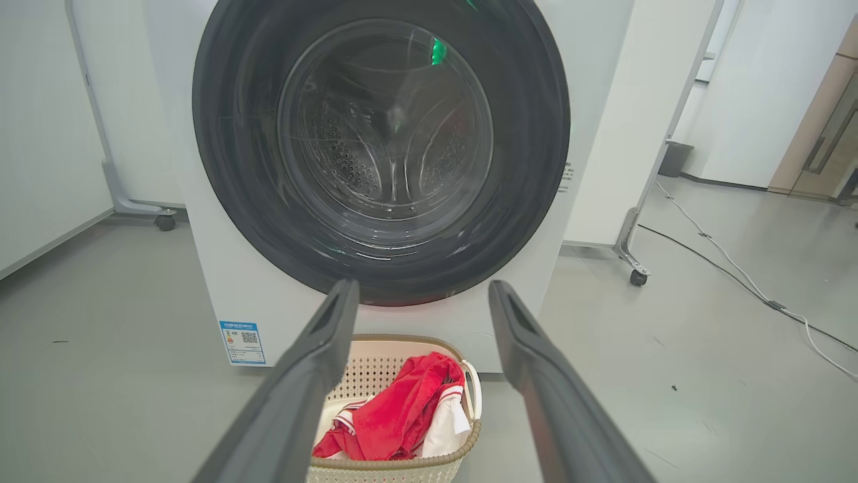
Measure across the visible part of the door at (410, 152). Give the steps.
Actual size ≈ 46.3 cm
Endpoints: (200, 152), (566, 152)
Apparent size = 566 - 200 = 366 px
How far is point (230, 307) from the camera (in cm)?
55.1
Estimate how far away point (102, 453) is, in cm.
46.2
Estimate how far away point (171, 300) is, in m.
0.79
